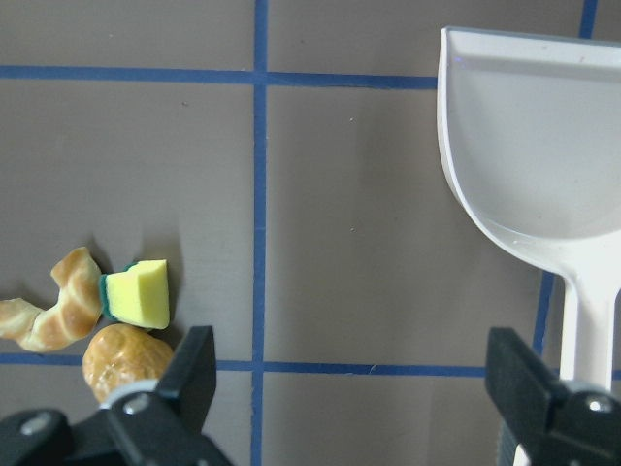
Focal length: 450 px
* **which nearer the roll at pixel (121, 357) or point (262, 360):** the roll at pixel (121, 357)
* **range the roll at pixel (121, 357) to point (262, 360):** 11 cm
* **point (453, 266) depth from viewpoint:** 37 cm
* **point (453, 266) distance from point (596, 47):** 20 cm
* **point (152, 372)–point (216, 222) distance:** 12 cm
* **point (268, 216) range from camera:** 36 cm
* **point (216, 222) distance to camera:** 36 cm
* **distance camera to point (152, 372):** 33 cm
